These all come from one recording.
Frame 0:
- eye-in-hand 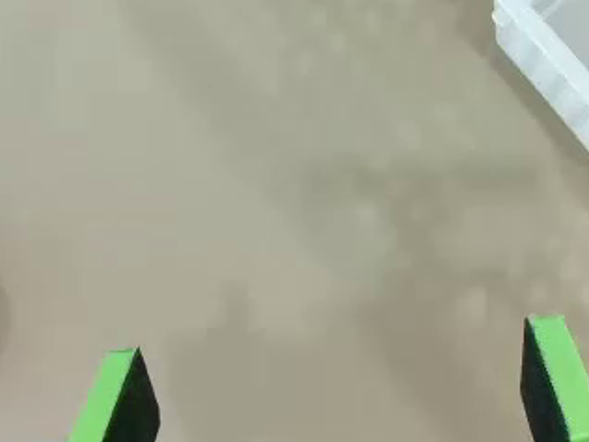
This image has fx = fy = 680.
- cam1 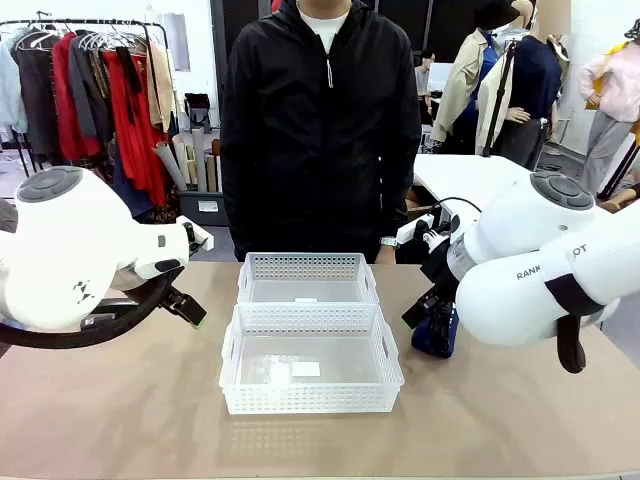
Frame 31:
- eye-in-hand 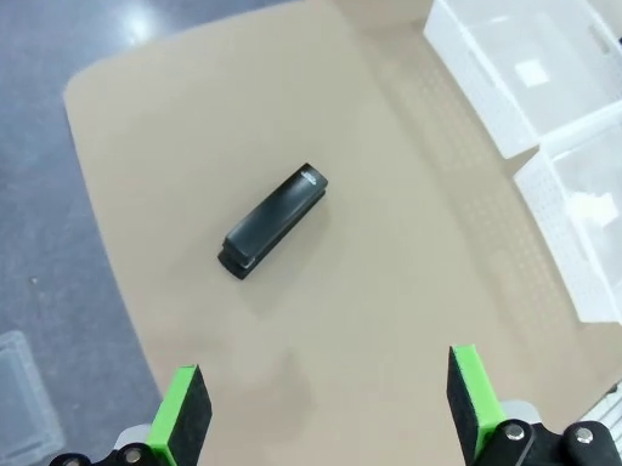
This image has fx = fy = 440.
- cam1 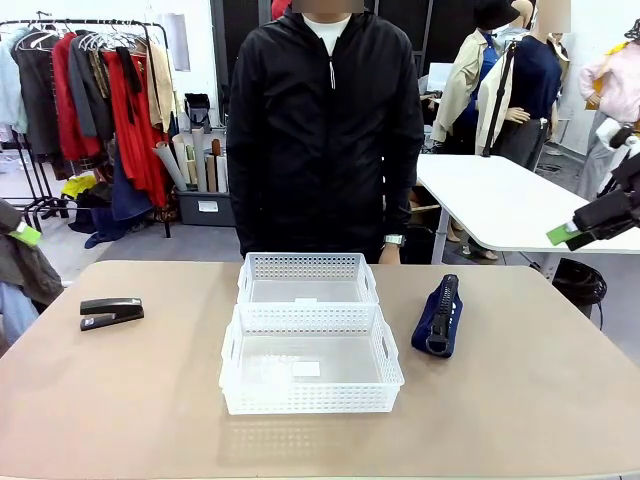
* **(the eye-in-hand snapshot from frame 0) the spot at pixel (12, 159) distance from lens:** 28 cm
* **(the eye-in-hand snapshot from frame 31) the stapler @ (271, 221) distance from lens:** 36 cm
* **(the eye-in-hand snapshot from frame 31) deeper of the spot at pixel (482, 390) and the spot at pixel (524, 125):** The spot at pixel (524, 125)
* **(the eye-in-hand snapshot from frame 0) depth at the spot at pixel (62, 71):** 27 cm
